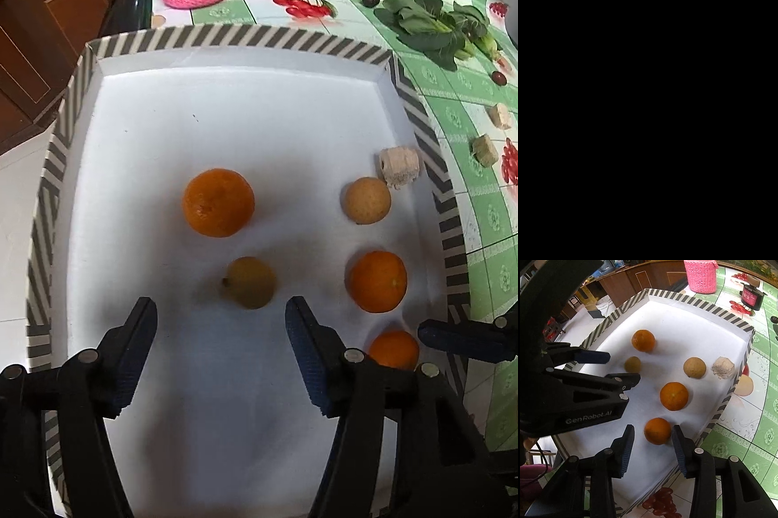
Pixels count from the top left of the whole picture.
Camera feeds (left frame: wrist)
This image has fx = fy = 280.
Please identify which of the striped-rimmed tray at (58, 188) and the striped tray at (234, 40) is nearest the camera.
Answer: It's the striped-rimmed tray.
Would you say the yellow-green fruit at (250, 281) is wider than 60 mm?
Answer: no
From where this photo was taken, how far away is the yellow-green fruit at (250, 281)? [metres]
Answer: The camera is 0.126 m from the yellow-green fruit at (250, 281).
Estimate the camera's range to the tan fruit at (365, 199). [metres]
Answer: Roughly 0.127 m from the viewpoint.
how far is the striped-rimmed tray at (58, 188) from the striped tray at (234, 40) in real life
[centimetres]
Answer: Roughly 14.3 cm in a straight line.
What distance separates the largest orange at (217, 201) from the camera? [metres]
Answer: That's 0.118 m.
